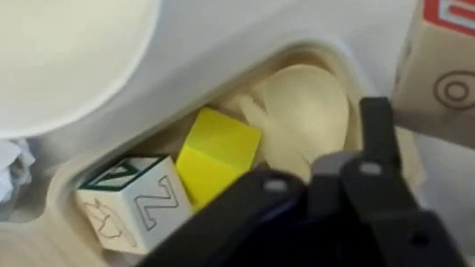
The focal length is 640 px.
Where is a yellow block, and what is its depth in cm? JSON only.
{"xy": [218, 154], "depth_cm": 27.4}
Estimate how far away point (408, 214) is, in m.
0.104
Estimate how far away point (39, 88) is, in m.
0.181
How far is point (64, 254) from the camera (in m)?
0.277
